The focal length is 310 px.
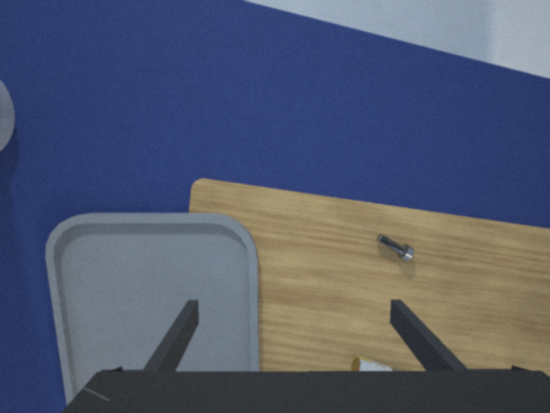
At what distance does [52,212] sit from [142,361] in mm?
171

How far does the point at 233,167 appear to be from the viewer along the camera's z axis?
28.4 cm

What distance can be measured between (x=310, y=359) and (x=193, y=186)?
0.209 metres

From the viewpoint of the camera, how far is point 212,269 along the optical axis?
0.296m

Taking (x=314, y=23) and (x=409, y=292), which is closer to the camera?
(x=314, y=23)

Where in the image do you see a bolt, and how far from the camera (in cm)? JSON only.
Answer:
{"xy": [400, 249], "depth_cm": 28.3}

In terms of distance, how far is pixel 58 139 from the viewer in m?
0.281

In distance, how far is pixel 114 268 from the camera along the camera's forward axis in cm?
29.7

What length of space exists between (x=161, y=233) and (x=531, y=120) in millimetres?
349

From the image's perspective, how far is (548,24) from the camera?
0.954m

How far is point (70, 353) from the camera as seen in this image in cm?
31.2

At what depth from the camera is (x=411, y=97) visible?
0.272 metres

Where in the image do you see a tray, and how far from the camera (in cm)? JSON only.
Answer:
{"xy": [147, 286], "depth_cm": 30.0}

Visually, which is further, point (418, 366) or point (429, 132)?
point (418, 366)

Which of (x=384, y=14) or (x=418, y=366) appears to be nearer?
(x=418, y=366)

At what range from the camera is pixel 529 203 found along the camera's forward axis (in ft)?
0.944

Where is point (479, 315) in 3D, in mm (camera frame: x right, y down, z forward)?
(201, 107, 306)

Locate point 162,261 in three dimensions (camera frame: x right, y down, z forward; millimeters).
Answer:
(-107, 52, 295)

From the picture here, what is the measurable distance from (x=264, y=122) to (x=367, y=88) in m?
0.095
